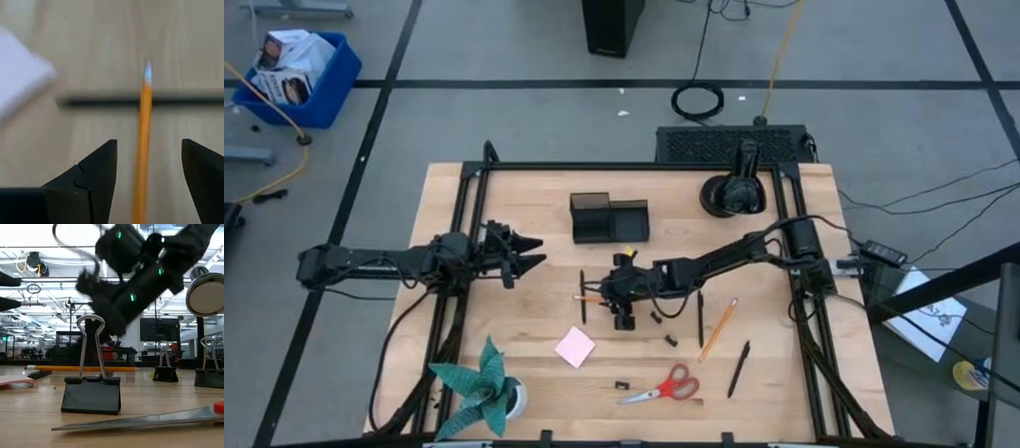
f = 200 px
- How far to go forward till I'm level with the black pen near (x=169, y=101) (millimeters)? Number only.
= 53
- In the left-right direction, how far is the black pen near (x=169, y=101) from the fingers (millimeters)? Number only. Count right as positive.
= 20
